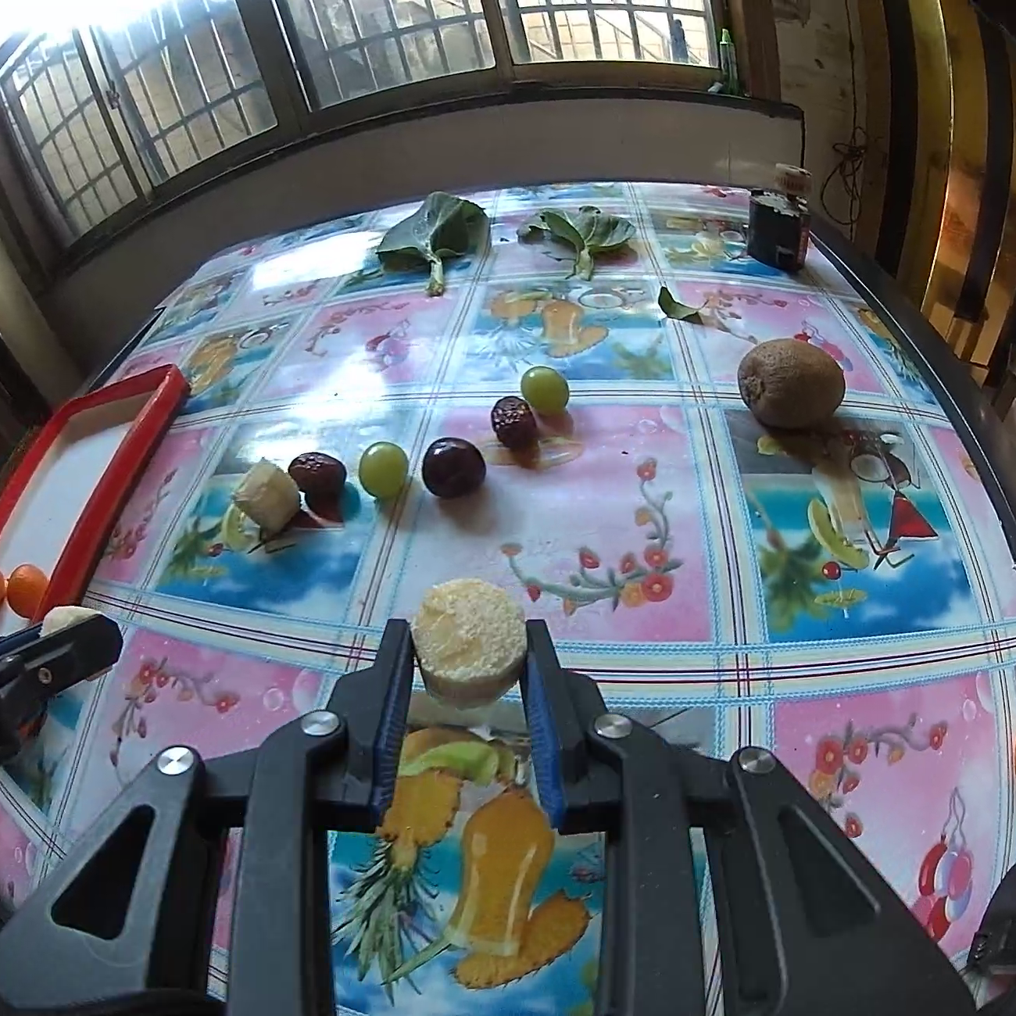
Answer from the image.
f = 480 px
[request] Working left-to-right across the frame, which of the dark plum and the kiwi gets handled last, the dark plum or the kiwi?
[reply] the kiwi
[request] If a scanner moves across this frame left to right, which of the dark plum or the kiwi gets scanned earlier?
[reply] the dark plum
